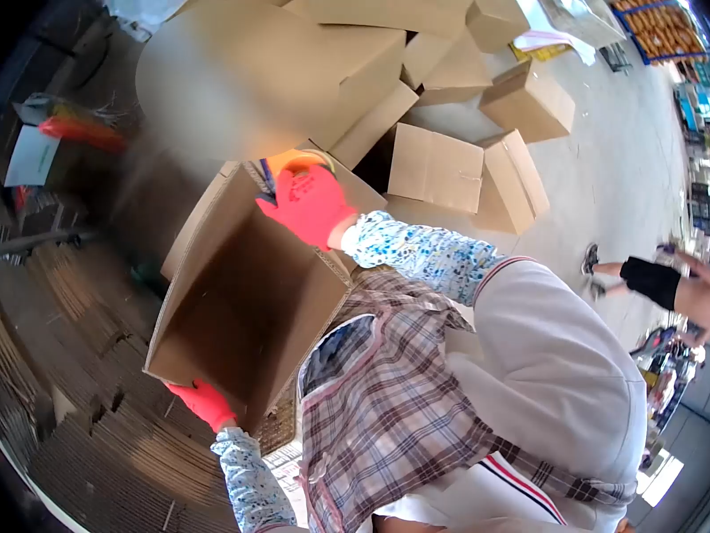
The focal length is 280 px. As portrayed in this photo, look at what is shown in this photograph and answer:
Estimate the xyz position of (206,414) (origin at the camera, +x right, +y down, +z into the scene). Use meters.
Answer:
(-0.269, 0.259, 0.385)

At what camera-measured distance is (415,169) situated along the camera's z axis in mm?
908

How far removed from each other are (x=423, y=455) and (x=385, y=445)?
0.131ft

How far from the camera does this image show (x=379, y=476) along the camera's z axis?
17.3cm

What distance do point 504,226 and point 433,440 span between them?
155.8 centimetres

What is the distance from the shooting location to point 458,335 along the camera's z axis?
0.36m

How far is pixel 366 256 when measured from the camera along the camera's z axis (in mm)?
342

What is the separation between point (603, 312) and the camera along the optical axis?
162.0 cm

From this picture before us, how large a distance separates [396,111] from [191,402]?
3.479 ft

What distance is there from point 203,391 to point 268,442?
2.665 feet

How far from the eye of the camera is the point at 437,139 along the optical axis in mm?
903

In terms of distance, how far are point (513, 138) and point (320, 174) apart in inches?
42.40

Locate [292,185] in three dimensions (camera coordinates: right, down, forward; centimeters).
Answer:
(-8.1, -10.4, 33.8)

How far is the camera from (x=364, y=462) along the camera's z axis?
0.639 ft

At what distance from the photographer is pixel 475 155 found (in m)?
0.94

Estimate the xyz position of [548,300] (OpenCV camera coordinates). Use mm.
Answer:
(175, 30, 203)

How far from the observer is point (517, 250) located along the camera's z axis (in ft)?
5.10

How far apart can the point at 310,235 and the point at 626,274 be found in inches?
89.72
